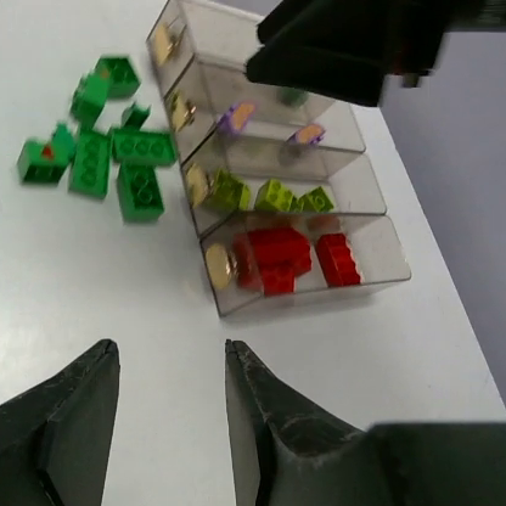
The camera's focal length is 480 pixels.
> If you had to point to where the green lego at pixel (117, 69) isn't, would you point right or left of centre?
1. left
2. right
2
> Swinging the camera right or left: which one points it more at the green lego at pixel (117, 69)?
1. left
2. right
1
> Reading the picture upward from its lower edge, which comes last, the green lego at pixel (117, 69) or the small green plastic brick at pixel (141, 203)?
1. the green lego
2. the small green plastic brick
1
